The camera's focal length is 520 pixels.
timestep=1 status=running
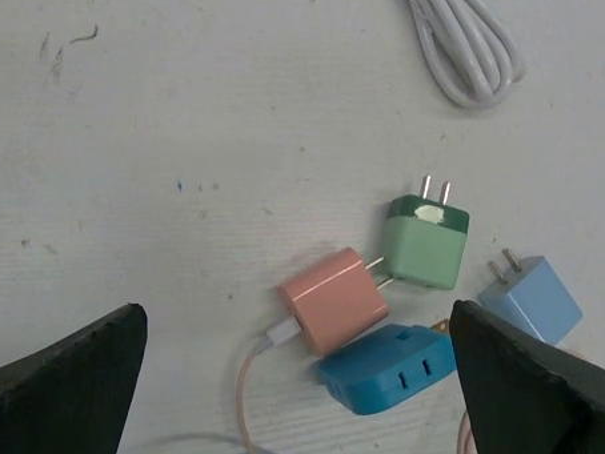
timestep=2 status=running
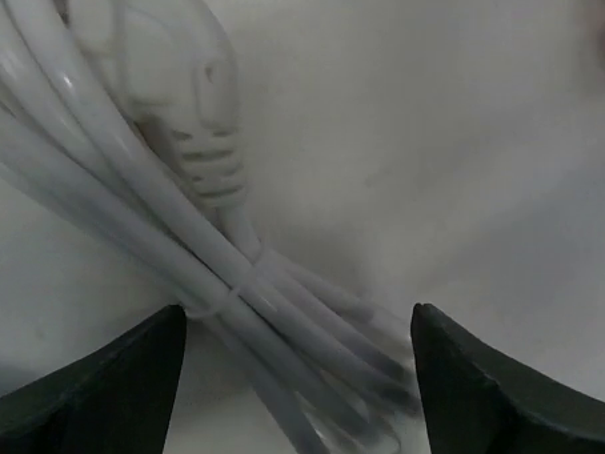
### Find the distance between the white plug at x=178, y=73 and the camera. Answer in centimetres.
10.8 cm, roughly.

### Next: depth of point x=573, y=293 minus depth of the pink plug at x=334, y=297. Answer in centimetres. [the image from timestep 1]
By about 6.4 cm.

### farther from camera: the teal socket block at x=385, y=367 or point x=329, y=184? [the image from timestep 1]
My answer is point x=329, y=184.

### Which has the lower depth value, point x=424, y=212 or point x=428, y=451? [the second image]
Point x=424, y=212 is nearer the lens.

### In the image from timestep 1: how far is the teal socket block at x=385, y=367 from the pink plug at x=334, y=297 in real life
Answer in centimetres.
My estimate is 4.7 cm.

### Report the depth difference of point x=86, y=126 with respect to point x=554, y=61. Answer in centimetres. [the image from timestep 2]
Approximately -7.1 cm.

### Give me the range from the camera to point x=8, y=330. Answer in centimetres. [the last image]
About 14.1 cm.

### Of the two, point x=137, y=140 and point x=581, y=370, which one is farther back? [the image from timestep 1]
Probably point x=137, y=140.

